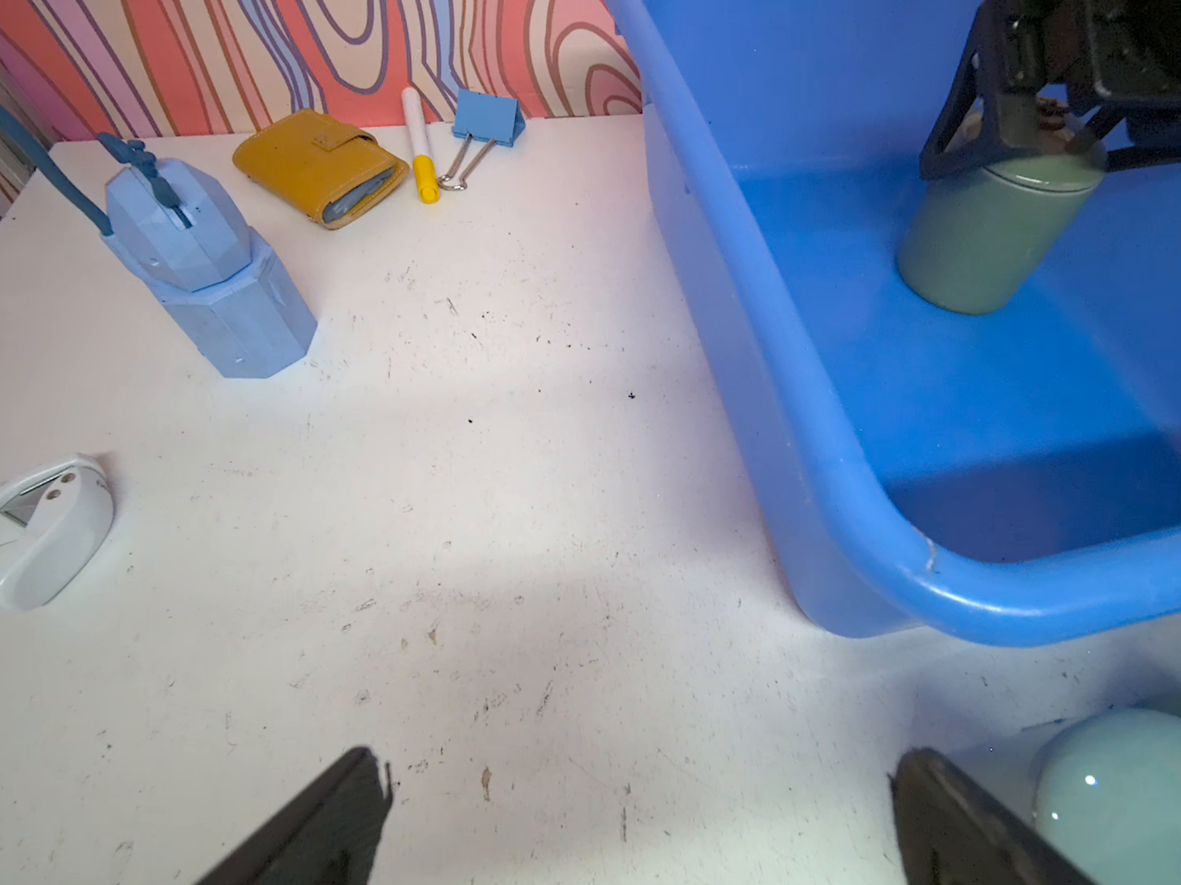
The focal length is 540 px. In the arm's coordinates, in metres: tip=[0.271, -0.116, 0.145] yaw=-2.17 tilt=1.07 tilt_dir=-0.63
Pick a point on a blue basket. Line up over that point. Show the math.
Blue basket: at (1115, 575)
Where the gripper would land: (622, 826)
Offset right in the image ≈ 0.115 m
Offset up in the image ≈ 0.041 m
Image right, in the arm's axes = (cos(yaw), sin(yaw)) = (cos(-2.17), sin(-2.17)) = (-0.564, -0.826)
Image up, in the arm's axes = (-sin(yaw), cos(yaw)) = (0.826, -0.564)
Move = offset right * image right + offset up * image up = 0.115 * (-0.564, -0.826) + 0.041 * (0.826, -0.564) = (-0.031, -0.118) m
New position = tip + move = (0.271, -0.116) + (-0.031, -0.118) = (0.240, -0.234) m
Distance to move = sqrt((-0.031)^2 + (-0.118)^2) = 0.122 m
Lined up already (within 0.02 m)? 0.122 >= 0.02, so no
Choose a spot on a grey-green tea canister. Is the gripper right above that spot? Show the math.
Grey-green tea canister: at (982, 235)
Where the gripper would land: (622, 826)
Offset right in the image ≈ 0.203 m
Offset up in the image ≈ 0.268 m
Image right, in the arm's axes = (cos(yaw), sin(yaw)) = (cos(-2.17), sin(-2.17)) = (-0.564, -0.826)
Image up, in the arm's axes = (-sin(yaw), cos(yaw)) = (0.826, -0.564)
Move = offset right * image right + offset up * image up = 0.203 * (-0.564, -0.826) + 0.268 * (0.826, -0.564) = (0.107, -0.319) m
New position = tip + move = (0.271, -0.116) + (0.107, -0.319) = (0.378, -0.435) m
Distance to move = sqrt(0.107^2 + (-0.319)^2) = 0.336 m
Lined up (within 0.02 m)? 0.336 >= 0.02, so no
